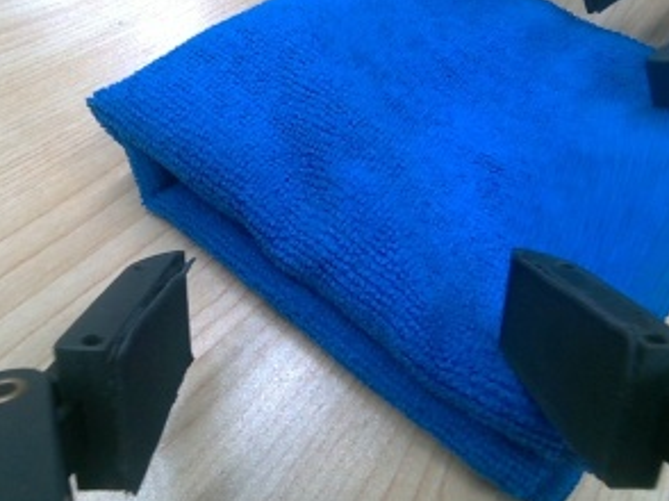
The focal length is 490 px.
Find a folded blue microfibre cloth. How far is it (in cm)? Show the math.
Location: (451, 176)
Edge pixels: (187, 42), (666, 314)
Size in the image = √((666 − 187)² + (314 − 42)²) = 551 px
Real size ≈ 12.7 cm
Depth = focal length × real size / size in the image = 490 × 12.7 / 551 = 11.3 cm
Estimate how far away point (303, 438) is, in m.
0.11
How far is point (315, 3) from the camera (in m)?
0.14
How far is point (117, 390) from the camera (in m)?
0.07
